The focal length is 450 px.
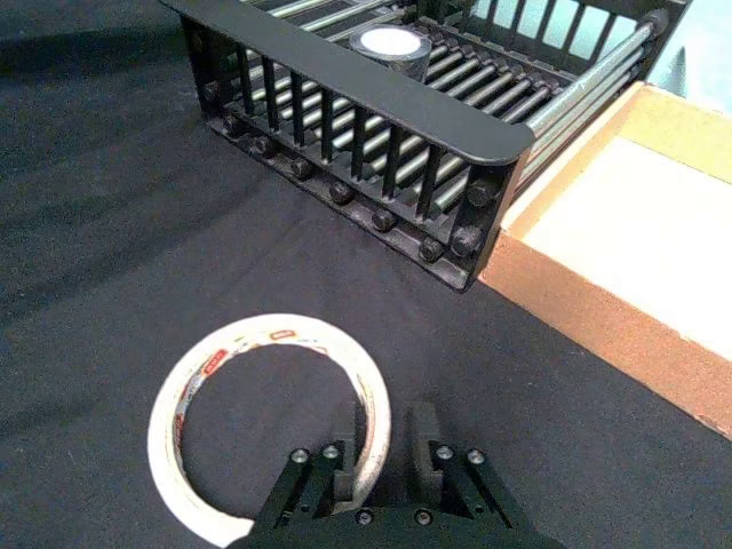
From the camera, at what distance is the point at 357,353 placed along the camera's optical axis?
0.191 metres

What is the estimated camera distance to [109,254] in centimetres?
23.4

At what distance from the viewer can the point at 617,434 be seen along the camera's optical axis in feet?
0.616

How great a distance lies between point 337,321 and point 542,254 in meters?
0.099

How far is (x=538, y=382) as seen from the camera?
201mm

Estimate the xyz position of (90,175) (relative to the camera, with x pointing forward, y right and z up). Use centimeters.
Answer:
(27.2, -16.9, 6.4)

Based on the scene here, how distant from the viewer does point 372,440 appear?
0.170 metres

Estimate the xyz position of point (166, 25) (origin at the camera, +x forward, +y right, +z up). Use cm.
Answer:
(41.1, -18.6, 23.5)

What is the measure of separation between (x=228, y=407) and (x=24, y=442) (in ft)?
0.250

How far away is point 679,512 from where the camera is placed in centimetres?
16.9

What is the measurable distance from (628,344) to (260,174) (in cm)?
22.3

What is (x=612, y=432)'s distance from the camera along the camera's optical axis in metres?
0.188

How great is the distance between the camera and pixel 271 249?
242 millimetres

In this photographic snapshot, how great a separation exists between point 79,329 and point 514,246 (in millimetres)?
203

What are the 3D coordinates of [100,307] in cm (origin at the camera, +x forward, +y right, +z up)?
(21.3, -12.8, -1.2)

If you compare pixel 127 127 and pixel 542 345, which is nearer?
pixel 542 345

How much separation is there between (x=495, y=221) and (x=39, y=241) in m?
0.233

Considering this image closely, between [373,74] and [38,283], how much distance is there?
0.189 metres

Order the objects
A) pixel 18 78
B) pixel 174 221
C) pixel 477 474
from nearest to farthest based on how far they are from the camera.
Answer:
1. pixel 477 474
2. pixel 174 221
3. pixel 18 78

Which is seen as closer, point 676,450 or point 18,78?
point 676,450

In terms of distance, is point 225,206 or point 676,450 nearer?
point 676,450

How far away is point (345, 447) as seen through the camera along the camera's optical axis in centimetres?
15.7

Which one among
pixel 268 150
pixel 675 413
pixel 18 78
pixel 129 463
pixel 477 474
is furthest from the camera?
pixel 18 78
